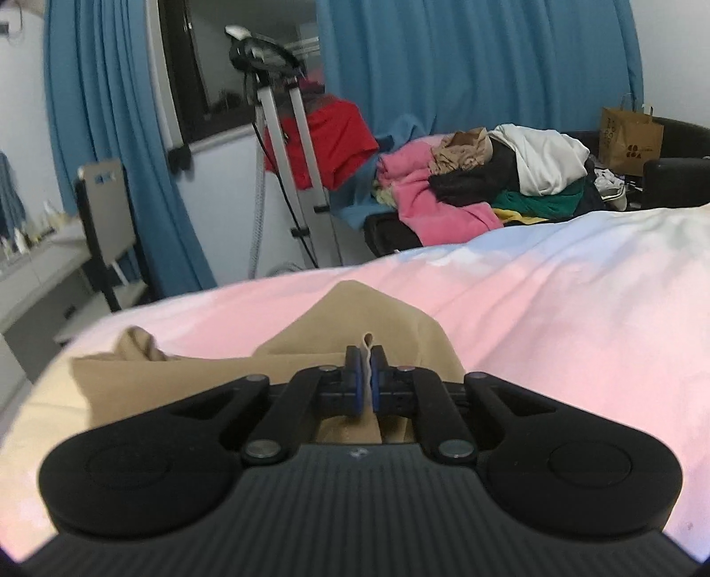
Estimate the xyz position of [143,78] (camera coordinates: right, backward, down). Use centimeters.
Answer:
(-96.4, -102.5, -88.5)

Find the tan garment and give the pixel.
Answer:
(368, 310)

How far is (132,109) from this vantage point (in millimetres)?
1074

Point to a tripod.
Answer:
[284,146]

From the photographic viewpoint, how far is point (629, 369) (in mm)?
170

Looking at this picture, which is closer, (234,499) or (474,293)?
(234,499)

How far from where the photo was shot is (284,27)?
3.866ft

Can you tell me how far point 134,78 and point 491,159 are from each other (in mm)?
1512

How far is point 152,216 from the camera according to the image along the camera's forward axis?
4.061 feet

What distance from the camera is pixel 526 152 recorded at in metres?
0.865

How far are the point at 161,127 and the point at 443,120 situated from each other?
1.201m

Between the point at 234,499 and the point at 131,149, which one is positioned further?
the point at 131,149

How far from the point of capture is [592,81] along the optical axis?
3.476ft

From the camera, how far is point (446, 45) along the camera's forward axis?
1053 millimetres

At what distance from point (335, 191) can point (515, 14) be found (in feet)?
3.726

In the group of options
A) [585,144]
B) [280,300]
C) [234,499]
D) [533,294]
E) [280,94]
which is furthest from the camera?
[585,144]

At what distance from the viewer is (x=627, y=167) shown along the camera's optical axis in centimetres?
101.8

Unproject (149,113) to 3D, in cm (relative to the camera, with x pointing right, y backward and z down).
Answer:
(-92.6, -109.7, -72.1)

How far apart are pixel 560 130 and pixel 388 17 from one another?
2.881ft
